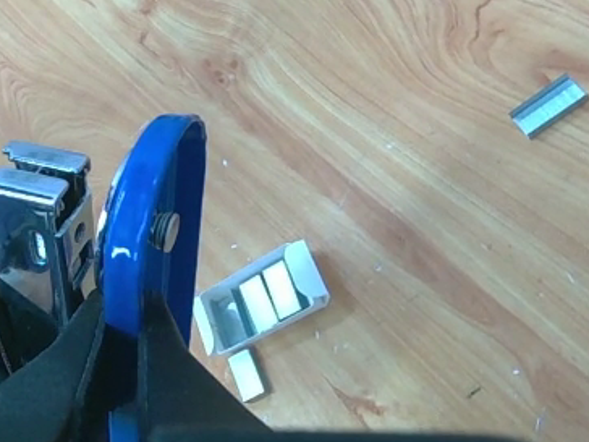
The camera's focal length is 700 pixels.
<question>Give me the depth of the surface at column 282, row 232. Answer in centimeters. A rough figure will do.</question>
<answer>35cm</answer>
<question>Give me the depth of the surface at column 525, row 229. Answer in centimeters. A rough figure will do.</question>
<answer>30cm</answer>
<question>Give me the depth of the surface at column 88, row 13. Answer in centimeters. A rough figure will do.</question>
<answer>46cm</answer>
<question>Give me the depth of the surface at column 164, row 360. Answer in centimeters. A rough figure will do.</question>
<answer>10cm</answer>
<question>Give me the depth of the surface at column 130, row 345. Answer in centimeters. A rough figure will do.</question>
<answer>10cm</answer>
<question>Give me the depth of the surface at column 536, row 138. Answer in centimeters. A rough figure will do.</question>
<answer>31cm</answer>
